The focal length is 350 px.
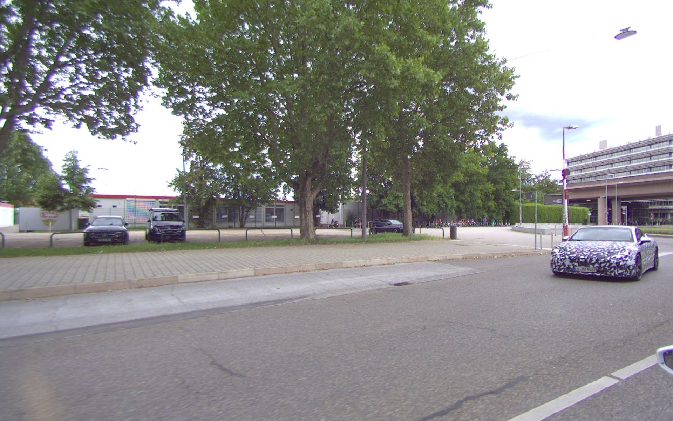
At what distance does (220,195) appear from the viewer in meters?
37.6

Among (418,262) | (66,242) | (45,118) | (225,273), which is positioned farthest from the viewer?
(45,118)

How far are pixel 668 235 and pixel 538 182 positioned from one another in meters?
57.5

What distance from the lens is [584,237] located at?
1175cm

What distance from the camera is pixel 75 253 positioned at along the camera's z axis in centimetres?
1224

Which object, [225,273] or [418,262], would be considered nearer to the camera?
[225,273]

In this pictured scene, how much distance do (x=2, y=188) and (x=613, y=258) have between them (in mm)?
80081

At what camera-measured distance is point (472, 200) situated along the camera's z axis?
5541 centimetres

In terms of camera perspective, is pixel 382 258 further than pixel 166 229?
No

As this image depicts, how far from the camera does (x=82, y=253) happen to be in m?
12.3

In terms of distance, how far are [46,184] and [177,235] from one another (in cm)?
1925

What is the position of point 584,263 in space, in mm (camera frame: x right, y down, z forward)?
(6690, 1315, 9407)

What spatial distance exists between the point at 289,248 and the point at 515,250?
10720 mm

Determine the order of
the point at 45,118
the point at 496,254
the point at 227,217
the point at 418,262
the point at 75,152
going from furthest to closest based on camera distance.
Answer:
1. the point at 227,217
2. the point at 75,152
3. the point at 45,118
4. the point at 496,254
5. the point at 418,262

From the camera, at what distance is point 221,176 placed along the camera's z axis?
39.6 m

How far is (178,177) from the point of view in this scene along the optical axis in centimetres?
3458

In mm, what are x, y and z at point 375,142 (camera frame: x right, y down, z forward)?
(1883, -3506, 17883)

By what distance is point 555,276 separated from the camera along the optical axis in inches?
364

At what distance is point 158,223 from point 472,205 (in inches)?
1950

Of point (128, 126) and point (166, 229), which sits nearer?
point (166, 229)

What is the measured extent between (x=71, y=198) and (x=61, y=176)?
10.3 ft

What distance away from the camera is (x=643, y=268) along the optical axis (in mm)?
10352

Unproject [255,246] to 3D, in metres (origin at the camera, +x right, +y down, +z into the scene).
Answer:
(-3.69, 1.43, 15.21)
